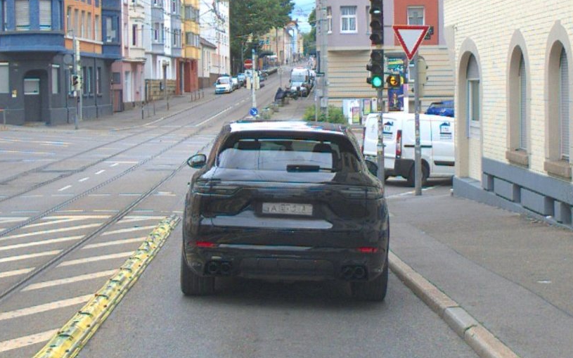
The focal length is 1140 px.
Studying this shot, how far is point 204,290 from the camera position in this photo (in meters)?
10.6

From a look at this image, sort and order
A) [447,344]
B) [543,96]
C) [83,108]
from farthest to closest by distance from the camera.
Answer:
[83,108] > [543,96] > [447,344]

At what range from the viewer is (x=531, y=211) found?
1887 centimetres

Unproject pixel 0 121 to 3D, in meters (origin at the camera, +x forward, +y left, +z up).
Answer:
(66.34, 16.75, 3.23)

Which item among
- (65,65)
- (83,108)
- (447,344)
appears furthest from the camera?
(83,108)

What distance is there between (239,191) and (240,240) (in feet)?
1.37

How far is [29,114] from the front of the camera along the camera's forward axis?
67.5 metres

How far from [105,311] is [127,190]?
17421 millimetres

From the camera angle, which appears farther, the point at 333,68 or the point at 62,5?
the point at 333,68

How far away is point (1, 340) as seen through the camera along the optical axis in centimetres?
859

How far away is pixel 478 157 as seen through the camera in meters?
24.3

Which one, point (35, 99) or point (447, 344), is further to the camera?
point (35, 99)

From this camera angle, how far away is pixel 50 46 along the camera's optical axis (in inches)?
2588

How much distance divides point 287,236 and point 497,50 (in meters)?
12.4

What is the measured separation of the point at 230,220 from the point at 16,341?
2.30 meters

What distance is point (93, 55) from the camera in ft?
258

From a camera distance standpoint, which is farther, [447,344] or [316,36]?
[316,36]

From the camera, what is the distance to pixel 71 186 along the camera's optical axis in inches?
1120

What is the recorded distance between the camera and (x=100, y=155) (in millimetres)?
43254

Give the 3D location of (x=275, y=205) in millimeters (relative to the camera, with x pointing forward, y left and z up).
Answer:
(10001, 90, -221)

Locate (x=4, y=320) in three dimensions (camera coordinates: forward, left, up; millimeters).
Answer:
(9400, 2318, -1104)

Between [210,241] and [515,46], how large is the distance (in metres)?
11.2

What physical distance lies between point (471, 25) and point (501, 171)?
4042mm
